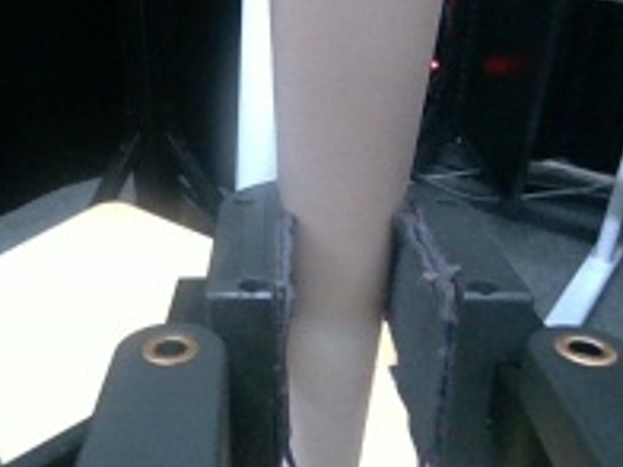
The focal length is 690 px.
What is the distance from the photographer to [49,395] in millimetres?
465

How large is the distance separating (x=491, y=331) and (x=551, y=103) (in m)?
2.05

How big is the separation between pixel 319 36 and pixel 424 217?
0.03m

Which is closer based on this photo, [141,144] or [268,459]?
[268,459]

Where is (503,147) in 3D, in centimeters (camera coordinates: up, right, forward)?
(23.7, 52.4, 192.8)

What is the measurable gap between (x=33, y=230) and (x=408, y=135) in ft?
5.36

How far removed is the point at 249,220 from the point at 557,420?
4.5 centimetres

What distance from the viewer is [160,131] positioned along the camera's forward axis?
4.798ft

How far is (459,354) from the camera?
7.7 centimetres

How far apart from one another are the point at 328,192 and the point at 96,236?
23.15 inches

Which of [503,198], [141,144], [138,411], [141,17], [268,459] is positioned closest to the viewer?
[138,411]

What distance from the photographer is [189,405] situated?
0.204 feet

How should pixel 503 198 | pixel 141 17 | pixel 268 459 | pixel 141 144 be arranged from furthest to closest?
1. pixel 503 198
2. pixel 141 144
3. pixel 141 17
4. pixel 268 459

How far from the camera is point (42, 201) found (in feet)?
5.46

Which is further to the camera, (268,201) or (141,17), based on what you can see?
(141,17)

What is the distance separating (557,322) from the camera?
1484 millimetres

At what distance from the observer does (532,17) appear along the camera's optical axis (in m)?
1.71

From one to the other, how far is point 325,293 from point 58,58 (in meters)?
1.58

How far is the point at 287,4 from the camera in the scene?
0.249 feet

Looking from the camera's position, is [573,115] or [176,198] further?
[573,115]

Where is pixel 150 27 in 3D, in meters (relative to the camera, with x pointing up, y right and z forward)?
(0.390, -0.304, 1.277)

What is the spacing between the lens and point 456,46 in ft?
6.74

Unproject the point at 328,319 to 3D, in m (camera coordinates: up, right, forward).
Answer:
(-0.012, 0.002, 0.099)
